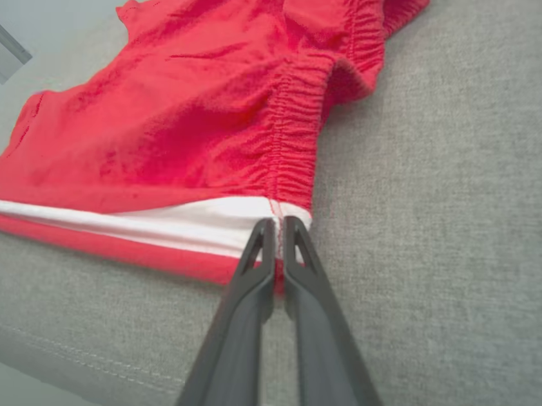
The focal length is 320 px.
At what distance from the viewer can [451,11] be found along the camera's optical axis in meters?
0.16

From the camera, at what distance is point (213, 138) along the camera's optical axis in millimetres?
165

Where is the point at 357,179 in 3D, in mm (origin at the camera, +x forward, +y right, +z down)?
(139, 38, -10)

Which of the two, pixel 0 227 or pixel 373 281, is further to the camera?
pixel 0 227

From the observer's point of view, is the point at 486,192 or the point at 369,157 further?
the point at 369,157

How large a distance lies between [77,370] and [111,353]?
0.088ft

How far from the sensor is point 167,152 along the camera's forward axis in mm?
173

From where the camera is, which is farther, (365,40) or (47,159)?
(47,159)

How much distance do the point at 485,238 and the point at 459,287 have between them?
0.02 m

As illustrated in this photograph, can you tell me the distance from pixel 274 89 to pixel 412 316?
112 mm

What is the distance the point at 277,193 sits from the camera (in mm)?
133

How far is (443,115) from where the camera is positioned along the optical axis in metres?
0.14

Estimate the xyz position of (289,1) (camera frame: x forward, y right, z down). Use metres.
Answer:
(0.175, 0.010, -0.112)

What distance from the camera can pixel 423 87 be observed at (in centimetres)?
14.6

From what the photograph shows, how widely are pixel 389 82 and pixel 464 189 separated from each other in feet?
0.22

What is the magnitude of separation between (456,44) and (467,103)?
1.51 inches

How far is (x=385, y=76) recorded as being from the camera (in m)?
0.16

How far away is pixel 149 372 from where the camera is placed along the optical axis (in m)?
0.14

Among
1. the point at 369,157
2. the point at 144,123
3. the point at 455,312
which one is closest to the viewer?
the point at 455,312

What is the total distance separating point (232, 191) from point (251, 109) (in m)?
0.04

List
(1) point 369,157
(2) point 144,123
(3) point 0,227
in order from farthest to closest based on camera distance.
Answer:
(3) point 0,227, (2) point 144,123, (1) point 369,157

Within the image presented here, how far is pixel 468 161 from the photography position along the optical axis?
0.12 metres

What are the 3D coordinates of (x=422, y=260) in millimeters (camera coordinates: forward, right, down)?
(112, 53, 20)
